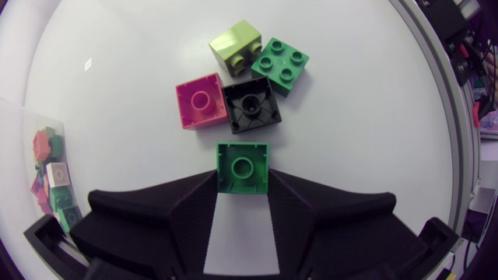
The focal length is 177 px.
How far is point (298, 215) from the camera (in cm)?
5.3
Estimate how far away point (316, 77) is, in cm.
13.0
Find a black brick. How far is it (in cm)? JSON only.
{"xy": [252, 105], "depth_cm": 11.7}
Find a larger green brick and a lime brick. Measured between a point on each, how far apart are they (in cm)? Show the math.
Larger green brick: at (281, 65), depth ~ 11.5 cm
Lime brick: at (236, 45), depth ~ 10.6 cm
Gap in the image plane ~ 3.3 cm
Depth gap = 11.5 - 10.6 = 0.9 cm
Distance = sqrt(gap in the image plane**2 + depth gap**2) = sqrt(3.3**2 + 0.9**2) = 3.4 cm
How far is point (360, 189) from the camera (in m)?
0.12
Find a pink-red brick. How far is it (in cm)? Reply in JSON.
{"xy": [201, 99], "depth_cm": 12.0}
